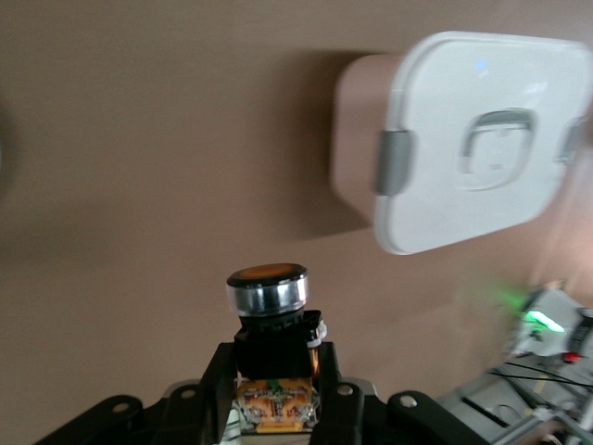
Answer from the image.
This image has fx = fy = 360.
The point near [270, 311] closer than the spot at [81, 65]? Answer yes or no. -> yes
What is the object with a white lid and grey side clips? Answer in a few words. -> A lidded plastic container
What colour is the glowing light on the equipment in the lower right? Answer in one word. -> Green
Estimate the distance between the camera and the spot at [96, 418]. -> 10 cm
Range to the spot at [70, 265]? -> 39 cm
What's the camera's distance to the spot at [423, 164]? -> 37 cm
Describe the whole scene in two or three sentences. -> A plain brownish surface fills most of the view, with a pale plastic container with a white lid at the upper right. At the bottom is a black mechanical assembly with a silver-ringed cylinder and an exposed circuit board. At the lower right, some blurry equipment shows a glowing green light, a red part and dark cables.
